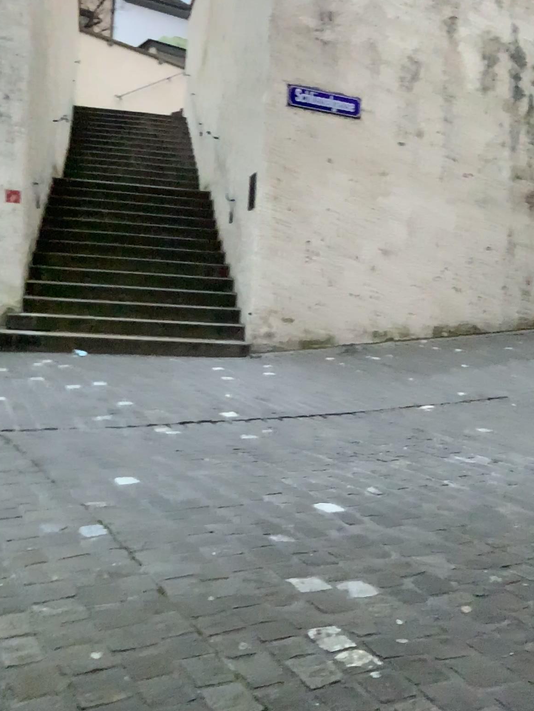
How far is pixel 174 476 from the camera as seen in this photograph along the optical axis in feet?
9.53

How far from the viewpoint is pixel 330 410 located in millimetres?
4572

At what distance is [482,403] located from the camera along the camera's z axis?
4.99 meters

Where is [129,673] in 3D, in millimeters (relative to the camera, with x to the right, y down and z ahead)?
(-267, 618, 1418)

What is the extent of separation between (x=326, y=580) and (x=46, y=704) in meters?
0.85

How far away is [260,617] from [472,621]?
507 mm

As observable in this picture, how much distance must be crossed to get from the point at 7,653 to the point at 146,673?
29 cm

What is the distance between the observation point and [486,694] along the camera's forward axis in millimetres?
1448

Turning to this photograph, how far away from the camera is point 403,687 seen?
1.45 m

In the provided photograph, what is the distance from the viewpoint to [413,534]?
235 cm

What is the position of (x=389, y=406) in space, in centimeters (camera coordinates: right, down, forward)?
(79, 33, 477)

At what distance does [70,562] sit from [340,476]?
1370mm

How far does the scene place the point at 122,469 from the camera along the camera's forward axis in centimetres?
298

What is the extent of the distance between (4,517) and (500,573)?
4.88 ft

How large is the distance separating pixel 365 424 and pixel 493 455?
0.83 meters

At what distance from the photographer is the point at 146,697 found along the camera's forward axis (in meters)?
1.34

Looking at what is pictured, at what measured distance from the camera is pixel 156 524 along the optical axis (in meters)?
2.29

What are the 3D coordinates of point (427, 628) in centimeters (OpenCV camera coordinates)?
(37, 63, 171)
